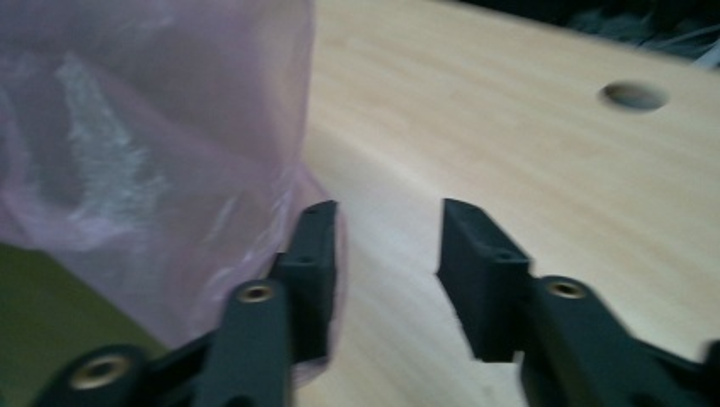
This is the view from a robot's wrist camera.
Prompt: The surface at <345, 267> — depth? Round it.
Response: Approximately 24 cm.

Prompt: Which is at less depth: the surface at <435, 256> or the surface at <642, 97>?
Response: The surface at <435, 256> is in front.

Prompt: Are the camera and the surface at <362, 206> separated by more than 10 cm?
Response: yep

